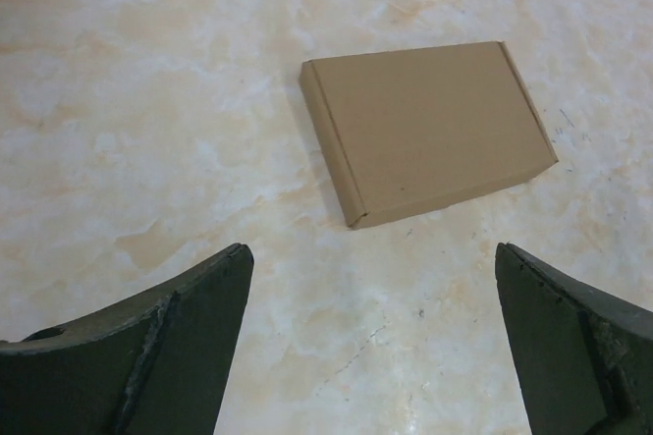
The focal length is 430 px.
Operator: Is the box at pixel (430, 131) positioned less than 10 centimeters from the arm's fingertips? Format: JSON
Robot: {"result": false}
